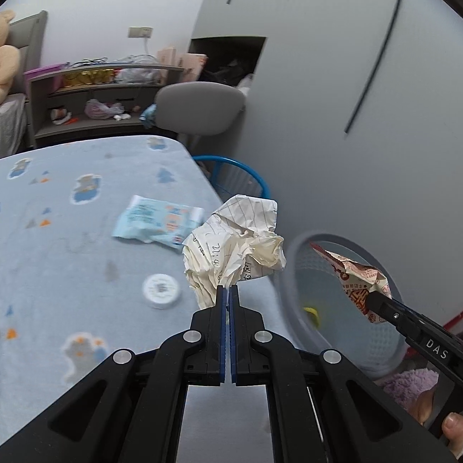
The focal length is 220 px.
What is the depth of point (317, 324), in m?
0.46
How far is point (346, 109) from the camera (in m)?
0.43
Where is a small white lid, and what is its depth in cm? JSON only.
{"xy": [162, 291], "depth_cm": 22.2}
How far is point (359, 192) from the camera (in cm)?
46.8
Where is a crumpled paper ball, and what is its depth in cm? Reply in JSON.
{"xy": [237, 250], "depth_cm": 13.9}
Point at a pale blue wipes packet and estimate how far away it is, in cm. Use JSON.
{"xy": [159, 222], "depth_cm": 26.7}
